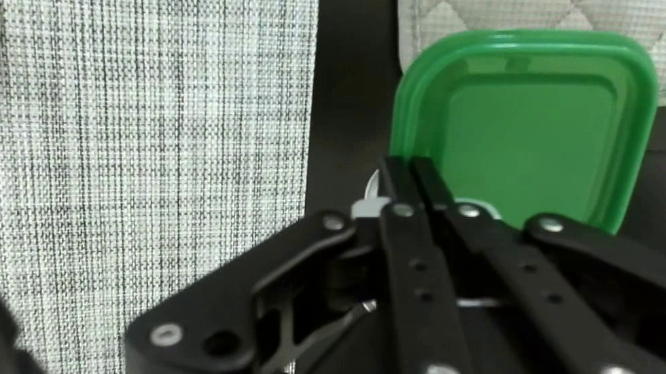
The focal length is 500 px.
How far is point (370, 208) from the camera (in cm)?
14.1
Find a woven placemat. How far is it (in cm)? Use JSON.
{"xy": [160, 81], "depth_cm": 23.8}
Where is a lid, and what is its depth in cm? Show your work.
Location: (529, 138)
Edges: (392, 120), (649, 134)
Apparent span = √((649 − 392)² + (134 − 120)²) = 257 px
True span ≈ 8.4 cm
Depth = focal length × true span ÷ apparent span = 500 × 8.4 ÷ 257 = 16.3 cm
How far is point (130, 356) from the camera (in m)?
0.08
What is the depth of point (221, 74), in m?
0.24
